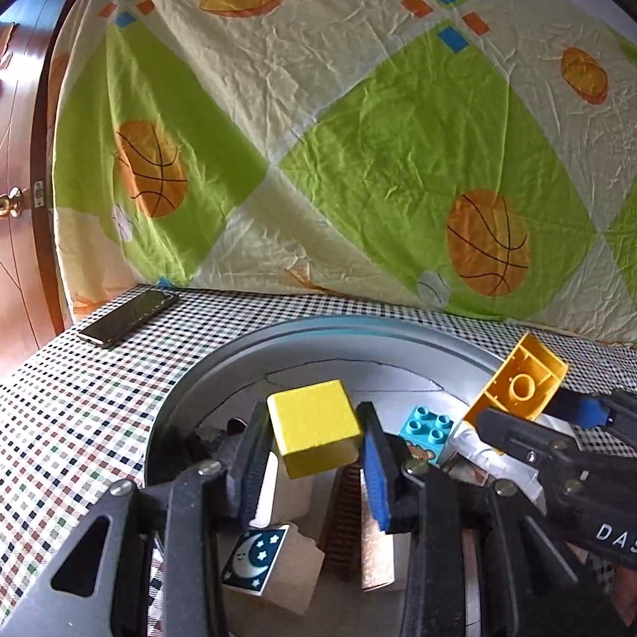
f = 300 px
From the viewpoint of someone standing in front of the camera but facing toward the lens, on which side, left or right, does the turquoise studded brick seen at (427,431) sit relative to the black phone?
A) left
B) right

A

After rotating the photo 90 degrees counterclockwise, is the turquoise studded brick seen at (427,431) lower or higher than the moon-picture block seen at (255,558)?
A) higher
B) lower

A

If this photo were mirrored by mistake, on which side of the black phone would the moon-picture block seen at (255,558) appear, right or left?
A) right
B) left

B

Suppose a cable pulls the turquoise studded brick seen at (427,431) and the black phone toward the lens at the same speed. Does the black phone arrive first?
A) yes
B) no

B

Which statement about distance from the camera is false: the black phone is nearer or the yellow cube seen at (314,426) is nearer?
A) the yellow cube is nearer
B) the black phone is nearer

B

